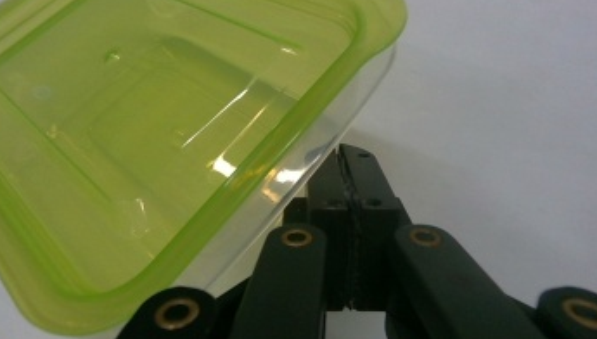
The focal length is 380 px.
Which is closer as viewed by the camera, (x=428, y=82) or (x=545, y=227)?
(x=545, y=227)

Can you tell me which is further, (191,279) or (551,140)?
(551,140)

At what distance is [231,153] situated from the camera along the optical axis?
0.140 m

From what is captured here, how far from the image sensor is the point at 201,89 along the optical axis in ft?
0.545

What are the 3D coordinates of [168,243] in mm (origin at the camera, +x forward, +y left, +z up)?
(118, 40, -23)

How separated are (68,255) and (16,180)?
5.6cm

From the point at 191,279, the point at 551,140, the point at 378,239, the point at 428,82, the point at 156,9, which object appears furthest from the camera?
the point at 156,9

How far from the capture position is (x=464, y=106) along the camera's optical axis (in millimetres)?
146

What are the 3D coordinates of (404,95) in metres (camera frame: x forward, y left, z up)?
(0.155, -0.044, 0.031)

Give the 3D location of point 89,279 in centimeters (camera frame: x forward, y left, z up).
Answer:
(11.7, 6.4, -3.4)

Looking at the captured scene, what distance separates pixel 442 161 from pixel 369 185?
0.065 m

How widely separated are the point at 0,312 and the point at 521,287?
0.184 m

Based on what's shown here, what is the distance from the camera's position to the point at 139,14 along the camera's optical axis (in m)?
0.192

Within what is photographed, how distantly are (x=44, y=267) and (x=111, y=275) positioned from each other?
2.2cm

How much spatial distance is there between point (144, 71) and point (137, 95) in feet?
0.044

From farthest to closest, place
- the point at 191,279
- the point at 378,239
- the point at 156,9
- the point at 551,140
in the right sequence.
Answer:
1. the point at 156,9
2. the point at 551,140
3. the point at 191,279
4. the point at 378,239

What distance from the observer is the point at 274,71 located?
162 millimetres

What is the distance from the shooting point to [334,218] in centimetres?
7.8

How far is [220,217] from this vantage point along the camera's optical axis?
0.366ft

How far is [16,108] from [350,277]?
18.2cm

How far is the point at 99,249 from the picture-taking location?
125 millimetres

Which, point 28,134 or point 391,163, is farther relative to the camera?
point 28,134

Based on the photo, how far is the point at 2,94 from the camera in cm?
18.2
